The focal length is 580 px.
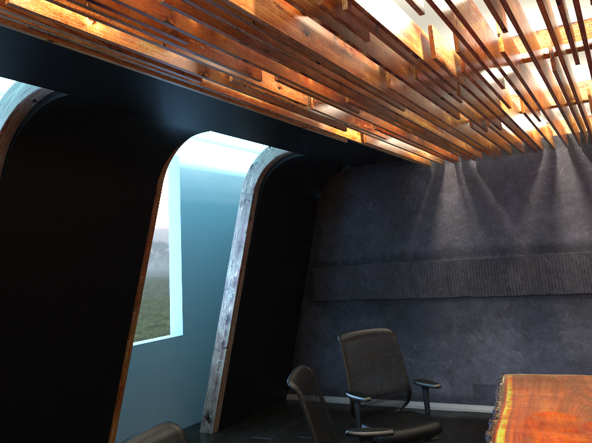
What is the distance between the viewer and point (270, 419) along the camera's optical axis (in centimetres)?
748

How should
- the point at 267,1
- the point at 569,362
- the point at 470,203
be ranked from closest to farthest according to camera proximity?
the point at 267,1, the point at 569,362, the point at 470,203

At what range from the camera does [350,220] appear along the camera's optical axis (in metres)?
8.04

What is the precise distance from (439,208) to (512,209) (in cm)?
88

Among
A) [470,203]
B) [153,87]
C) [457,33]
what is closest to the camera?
[457,33]

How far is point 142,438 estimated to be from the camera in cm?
243

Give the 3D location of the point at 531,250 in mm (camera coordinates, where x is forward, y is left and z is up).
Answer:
(6900, -2746, -329)

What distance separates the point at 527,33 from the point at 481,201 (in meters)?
4.31

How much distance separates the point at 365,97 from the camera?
393 centimetres

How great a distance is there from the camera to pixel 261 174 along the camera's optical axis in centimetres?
684

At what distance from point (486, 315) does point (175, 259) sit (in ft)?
12.7

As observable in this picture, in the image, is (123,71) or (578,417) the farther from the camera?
(578,417)

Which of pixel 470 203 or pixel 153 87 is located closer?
pixel 153 87

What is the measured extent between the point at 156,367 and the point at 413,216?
3618 mm

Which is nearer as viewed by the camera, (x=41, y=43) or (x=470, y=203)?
(x=41, y=43)

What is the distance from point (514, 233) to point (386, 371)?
9.28 ft

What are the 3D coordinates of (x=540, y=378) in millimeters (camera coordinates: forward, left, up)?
(4869, -1943, -1224)

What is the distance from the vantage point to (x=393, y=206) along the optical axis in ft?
25.4

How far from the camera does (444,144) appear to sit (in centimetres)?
588

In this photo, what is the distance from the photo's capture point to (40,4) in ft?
7.49

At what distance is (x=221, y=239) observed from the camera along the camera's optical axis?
824 cm

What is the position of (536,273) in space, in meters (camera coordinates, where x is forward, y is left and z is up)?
(6.86, -2.77, -0.58)

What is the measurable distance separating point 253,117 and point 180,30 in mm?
2222
